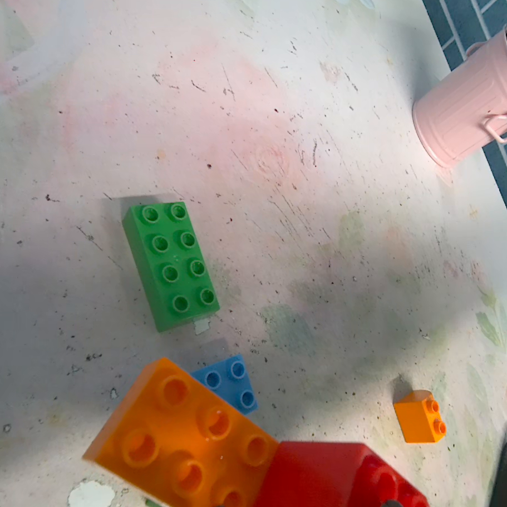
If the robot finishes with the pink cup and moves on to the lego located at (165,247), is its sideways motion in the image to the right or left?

left

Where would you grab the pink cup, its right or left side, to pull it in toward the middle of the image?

left

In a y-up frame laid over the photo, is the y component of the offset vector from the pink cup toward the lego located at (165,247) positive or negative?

negative

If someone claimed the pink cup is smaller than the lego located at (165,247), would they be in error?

yes

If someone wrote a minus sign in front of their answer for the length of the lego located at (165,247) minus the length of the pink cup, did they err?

no

